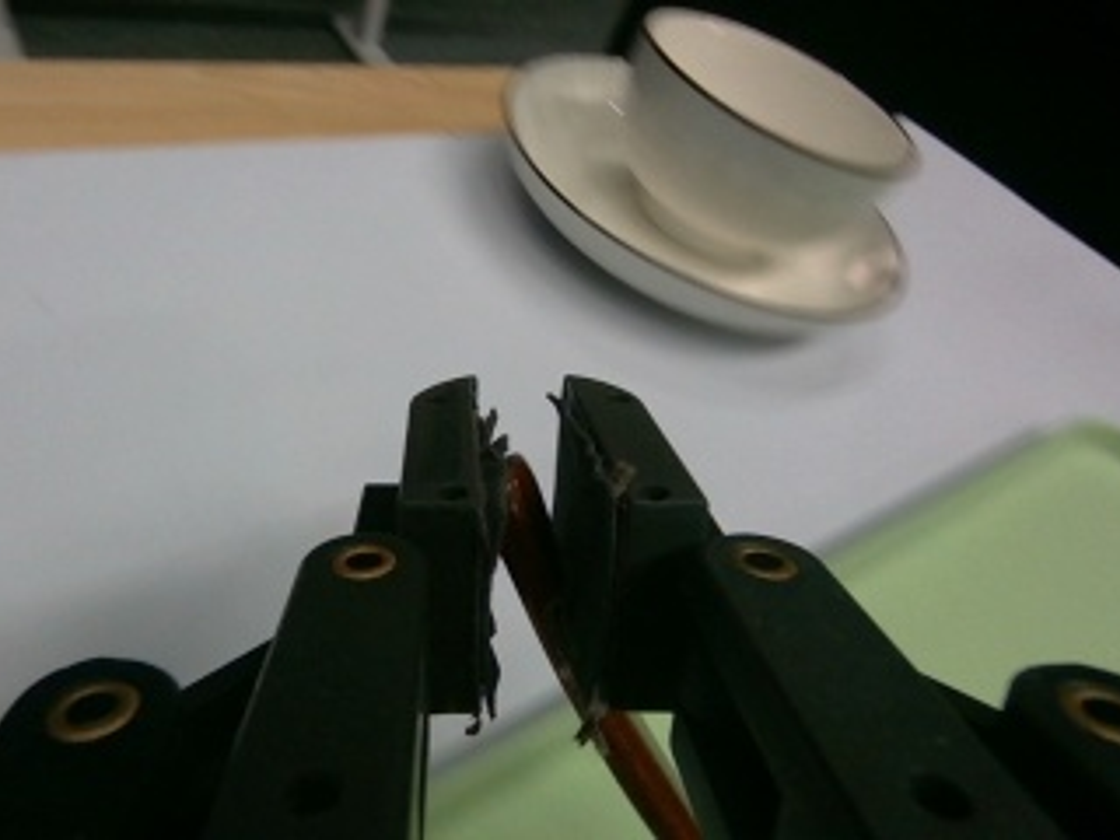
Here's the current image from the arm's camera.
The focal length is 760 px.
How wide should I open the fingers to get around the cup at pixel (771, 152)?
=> Looks like 9.9 cm.
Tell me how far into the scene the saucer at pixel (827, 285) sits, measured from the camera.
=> The camera is 31.2 cm from the saucer at pixel (827, 285).
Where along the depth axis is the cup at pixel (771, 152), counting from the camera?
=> Estimated at 25.6 cm.
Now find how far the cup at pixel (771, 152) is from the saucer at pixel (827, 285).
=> 8.1 cm
